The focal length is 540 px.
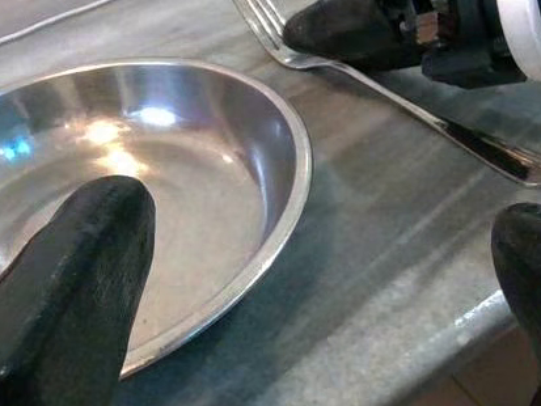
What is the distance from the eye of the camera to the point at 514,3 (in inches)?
6.38

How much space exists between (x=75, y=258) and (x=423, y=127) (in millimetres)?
177

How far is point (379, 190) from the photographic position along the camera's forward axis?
0.195m

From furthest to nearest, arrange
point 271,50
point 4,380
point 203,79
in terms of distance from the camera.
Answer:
point 271,50, point 203,79, point 4,380

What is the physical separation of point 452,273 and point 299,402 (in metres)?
0.062

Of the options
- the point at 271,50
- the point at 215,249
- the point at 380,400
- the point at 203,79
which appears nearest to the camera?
the point at 380,400

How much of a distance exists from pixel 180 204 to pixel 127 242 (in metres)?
0.112

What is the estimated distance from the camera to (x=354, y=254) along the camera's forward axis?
0.175 meters

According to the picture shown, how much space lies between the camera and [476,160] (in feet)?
0.658

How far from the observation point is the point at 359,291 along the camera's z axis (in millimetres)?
163

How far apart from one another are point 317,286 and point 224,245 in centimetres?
3.5

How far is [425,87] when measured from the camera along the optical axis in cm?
24.2

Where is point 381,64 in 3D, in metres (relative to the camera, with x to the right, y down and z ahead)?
(0.051, -0.063, 0.239)

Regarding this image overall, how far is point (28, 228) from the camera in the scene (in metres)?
0.199

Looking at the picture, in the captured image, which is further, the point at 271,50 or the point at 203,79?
the point at 271,50

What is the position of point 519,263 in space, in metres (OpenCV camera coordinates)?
(0.042, 0.010, 0.090)

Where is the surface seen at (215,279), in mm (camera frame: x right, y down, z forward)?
(-17, 24, 169)

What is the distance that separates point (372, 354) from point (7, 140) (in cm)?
16.5

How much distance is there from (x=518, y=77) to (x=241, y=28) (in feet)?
0.577

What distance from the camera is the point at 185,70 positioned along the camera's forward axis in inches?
8.75

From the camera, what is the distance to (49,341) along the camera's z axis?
6.2 centimetres

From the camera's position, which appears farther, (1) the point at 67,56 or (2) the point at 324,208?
(1) the point at 67,56

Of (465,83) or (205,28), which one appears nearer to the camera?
(465,83)
